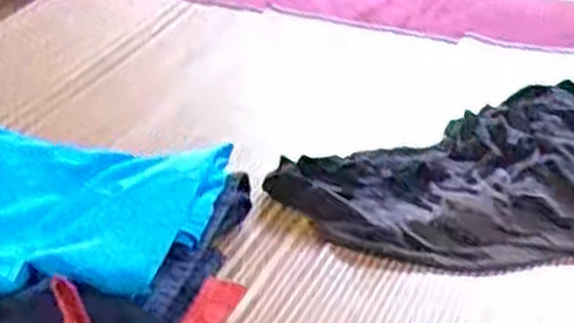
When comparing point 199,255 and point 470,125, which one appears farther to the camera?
point 470,125

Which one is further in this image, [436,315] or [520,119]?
[520,119]

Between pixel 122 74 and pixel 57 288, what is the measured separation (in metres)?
0.500

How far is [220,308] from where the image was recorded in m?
0.690

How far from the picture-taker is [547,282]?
2.376ft

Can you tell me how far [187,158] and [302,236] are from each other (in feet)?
0.401

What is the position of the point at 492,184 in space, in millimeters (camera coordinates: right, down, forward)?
(186, 20, 819)

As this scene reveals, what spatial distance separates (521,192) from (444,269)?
114 mm

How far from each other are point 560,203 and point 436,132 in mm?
236

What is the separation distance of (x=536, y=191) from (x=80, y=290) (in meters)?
0.405

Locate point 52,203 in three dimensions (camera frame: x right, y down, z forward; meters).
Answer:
(-0.196, 0.035, 0.785)

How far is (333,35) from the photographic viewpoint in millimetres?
1171

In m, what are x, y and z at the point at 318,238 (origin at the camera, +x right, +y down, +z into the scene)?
(0.027, 0.066, 0.783)

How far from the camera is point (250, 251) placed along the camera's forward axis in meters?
0.757

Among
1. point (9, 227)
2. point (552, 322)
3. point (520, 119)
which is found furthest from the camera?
point (520, 119)

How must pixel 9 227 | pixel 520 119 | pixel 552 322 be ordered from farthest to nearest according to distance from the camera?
pixel 520 119 > pixel 9 227 > pixel 552 322

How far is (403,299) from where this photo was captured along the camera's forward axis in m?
0.718

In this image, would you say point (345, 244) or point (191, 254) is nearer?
point (191, 254)

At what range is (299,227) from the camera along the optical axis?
2.623 feet

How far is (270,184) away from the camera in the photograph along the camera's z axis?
0.843m

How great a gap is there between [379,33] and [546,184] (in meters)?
0.428

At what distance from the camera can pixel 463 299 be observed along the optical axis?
2.335ft

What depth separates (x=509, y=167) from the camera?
83.5 cm
